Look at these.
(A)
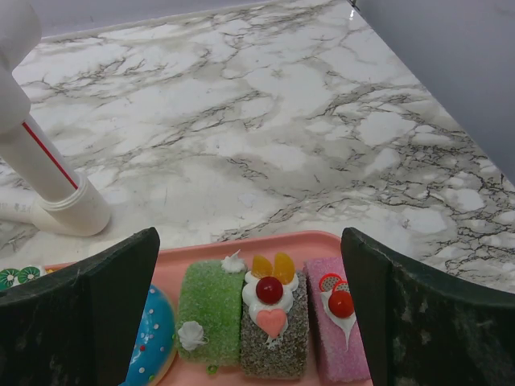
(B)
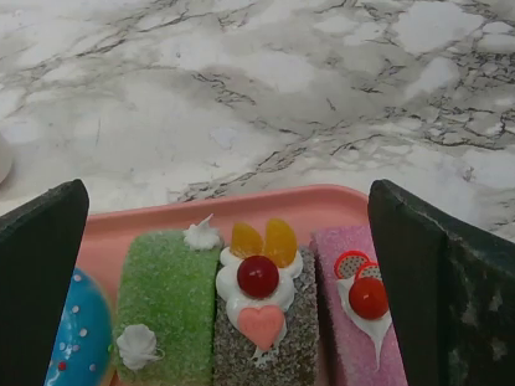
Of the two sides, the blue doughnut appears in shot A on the left.
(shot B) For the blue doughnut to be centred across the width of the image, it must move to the right.
